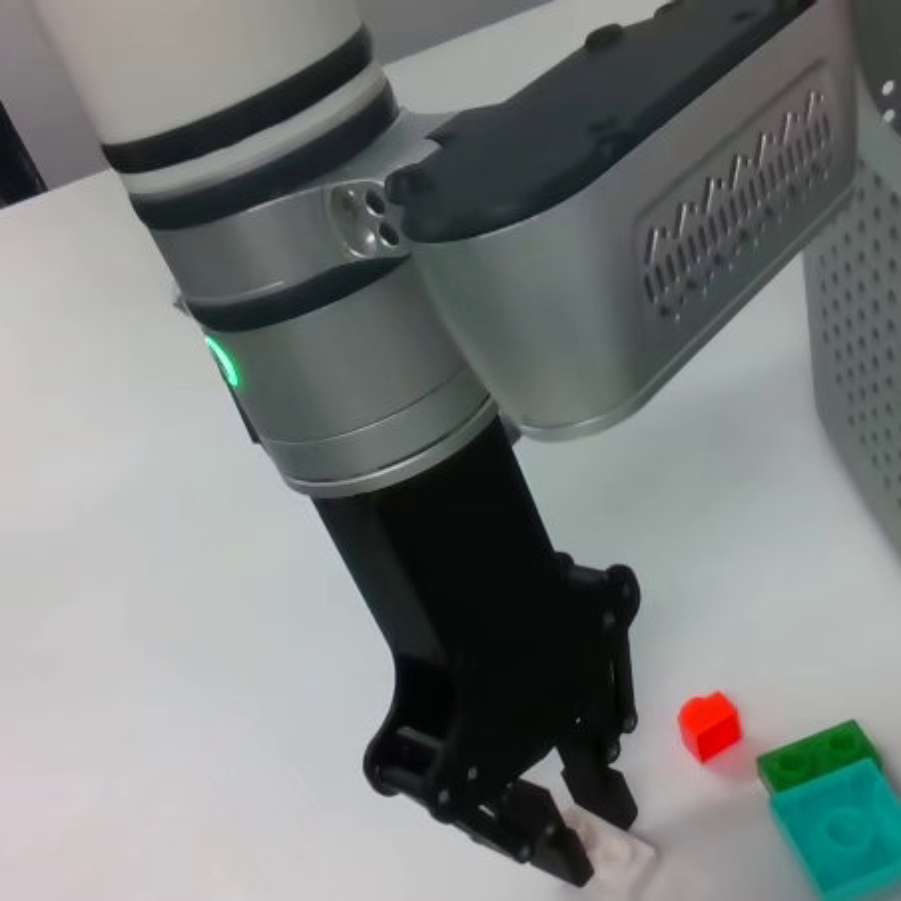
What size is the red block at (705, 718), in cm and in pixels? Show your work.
Actual size ≈ 1.8 cm
Edges: (693, 698), (724, 749)
Apparent size = √((724 − 693)² + (749 − 698)²) = 60 px
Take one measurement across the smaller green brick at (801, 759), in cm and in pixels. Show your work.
Actual size ≈ 3.3 cm
Edges: (758, 771), (870, 742)
Apparent size = √((870 − 758)² + (771 − 742)²) = 116 px
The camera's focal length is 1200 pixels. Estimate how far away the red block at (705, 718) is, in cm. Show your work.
Depth = focal length × actual size ÷ apparent size = 1200 × 1.8 ÷ 60 = 36.0 cm
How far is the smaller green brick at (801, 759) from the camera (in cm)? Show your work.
Depth = focal length × actual size ÷ apparent size = 1200 × 3.3 ÷ 116 = 34.1 cm
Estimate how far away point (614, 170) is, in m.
0.177
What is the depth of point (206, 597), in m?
0.479
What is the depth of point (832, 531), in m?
0.421
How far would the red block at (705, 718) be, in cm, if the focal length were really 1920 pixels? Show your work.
Depth = focal length × actual size ÷ apparent size = 1920 × 1.8 ÷ 60 = 57.6 cm
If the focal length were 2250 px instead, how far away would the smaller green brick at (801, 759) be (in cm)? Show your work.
Depth = focal length × actual size ÷ apparent size = 2250 × 3.3 ÷ 116 = 64.0 cm
